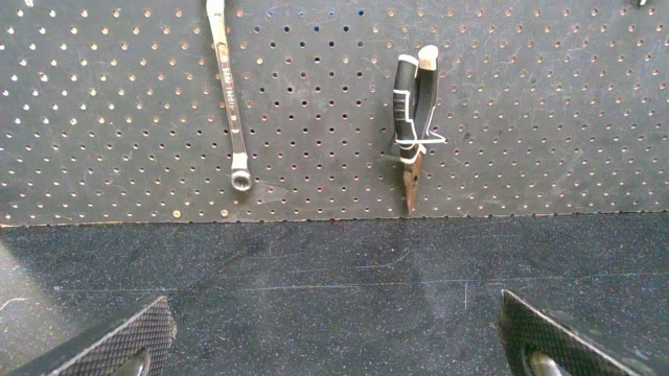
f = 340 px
The straight-line distance between the gripper tips and the wrench @ (x=240, y=177) is 10.6 inches.
The gap between the jaw tips and the pegboard @ (x=551, y=114) is about 13.6 inches.
